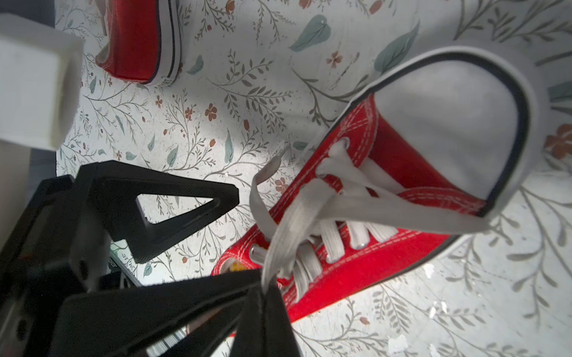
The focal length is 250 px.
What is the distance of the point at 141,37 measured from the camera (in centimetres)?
22.3

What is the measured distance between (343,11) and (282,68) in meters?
0.058

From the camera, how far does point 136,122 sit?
1.061 ft

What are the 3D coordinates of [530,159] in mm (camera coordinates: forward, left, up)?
(136, -122, 10)

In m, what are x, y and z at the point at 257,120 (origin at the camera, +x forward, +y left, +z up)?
(0.220, 0.026, 0.049)

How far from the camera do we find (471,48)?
13.6cm

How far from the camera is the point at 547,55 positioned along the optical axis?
12.7cm

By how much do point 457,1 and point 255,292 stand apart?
0.172 meters

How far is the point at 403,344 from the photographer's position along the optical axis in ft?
0.613

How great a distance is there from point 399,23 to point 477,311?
166 millimetres

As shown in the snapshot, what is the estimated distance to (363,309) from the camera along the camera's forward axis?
198 mm

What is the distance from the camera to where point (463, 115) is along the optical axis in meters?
0.141

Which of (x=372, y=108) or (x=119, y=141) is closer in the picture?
(x=372, y=108)

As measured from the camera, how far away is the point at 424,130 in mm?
150

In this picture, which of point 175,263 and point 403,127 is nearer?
point 403,127

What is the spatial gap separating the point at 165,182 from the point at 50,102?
85mm

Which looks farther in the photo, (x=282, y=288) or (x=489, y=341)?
(x=489, y=341)
